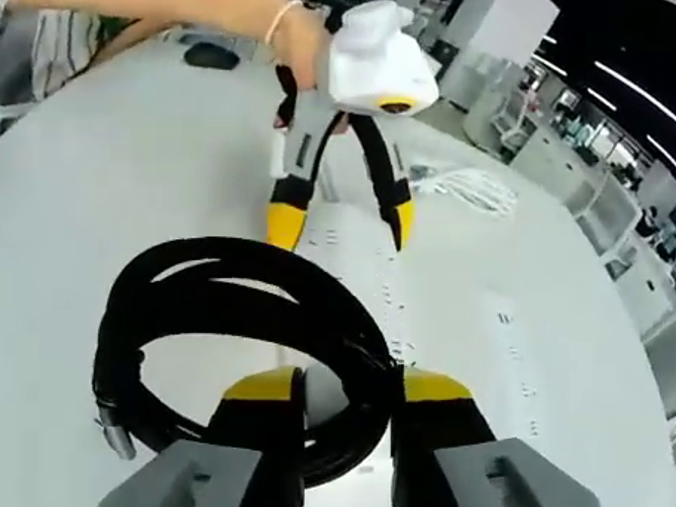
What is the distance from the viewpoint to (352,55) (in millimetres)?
165

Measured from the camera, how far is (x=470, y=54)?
3.391m

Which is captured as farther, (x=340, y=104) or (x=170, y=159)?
(x=170, y=159)

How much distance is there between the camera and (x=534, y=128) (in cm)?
239.5

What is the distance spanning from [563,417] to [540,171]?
2598mm

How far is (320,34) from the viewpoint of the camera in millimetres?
196

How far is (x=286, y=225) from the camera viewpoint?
22.9 cm

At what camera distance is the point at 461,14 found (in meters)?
3.428

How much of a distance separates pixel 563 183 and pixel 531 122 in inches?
35.27

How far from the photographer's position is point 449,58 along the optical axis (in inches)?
141.70

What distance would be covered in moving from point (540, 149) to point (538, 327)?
8.668 feet

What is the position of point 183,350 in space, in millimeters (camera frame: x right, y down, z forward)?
(-98, 62, 176)

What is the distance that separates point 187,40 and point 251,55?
14.6 centimetres

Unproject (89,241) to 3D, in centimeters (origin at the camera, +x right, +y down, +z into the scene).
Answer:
(-18.8, -0.6, 18.3)

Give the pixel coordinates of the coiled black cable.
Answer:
[225, 326]

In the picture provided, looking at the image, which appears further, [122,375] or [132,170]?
[132,170]

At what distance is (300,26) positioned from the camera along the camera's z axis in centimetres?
19.7

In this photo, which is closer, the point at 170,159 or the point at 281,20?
the point at 281,20
